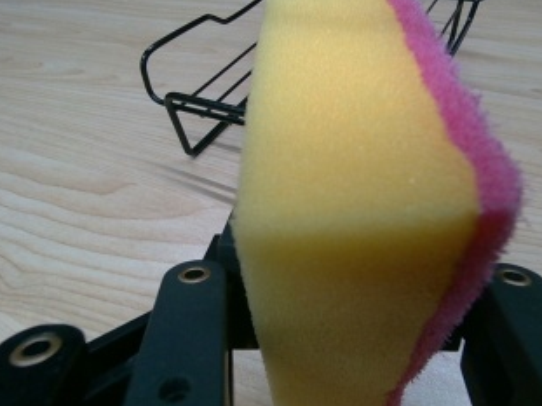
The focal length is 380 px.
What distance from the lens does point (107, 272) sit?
18.3cm

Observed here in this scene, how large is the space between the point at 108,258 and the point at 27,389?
144mm

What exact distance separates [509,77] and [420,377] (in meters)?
0.215

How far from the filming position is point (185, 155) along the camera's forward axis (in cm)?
23.3

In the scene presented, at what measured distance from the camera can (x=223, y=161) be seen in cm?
22.4

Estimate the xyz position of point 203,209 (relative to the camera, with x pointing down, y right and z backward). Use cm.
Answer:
(0.4, -3.5, -20.1)

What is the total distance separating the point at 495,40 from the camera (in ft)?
0.914

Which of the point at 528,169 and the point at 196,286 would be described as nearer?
the point at 196,286

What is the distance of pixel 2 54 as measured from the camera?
37.2 cm

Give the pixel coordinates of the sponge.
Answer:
[359, 209]

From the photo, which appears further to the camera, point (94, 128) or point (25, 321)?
point (94, 128)

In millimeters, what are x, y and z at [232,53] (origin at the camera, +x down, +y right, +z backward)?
(-124, -31, -317)

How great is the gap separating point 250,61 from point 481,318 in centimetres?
27.7

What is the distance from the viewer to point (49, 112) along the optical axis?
289 mm

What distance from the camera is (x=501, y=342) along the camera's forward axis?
2.33 inches

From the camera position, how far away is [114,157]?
0.793 ft

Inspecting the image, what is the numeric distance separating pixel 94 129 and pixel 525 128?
0.272m

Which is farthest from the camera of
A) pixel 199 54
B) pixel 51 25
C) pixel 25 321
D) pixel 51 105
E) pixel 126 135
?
pixel 51 25
